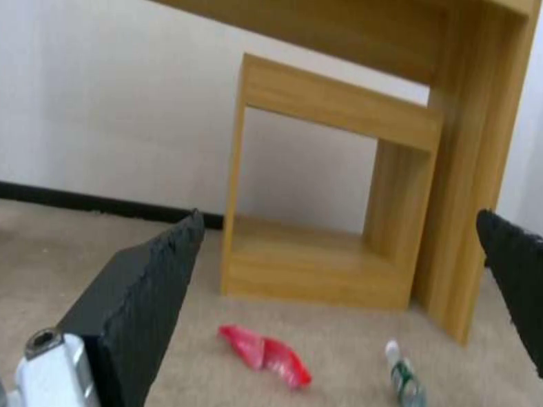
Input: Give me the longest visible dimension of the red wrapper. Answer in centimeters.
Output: 22 centimeters.
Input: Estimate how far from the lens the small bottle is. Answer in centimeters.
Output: 66 centimeters.
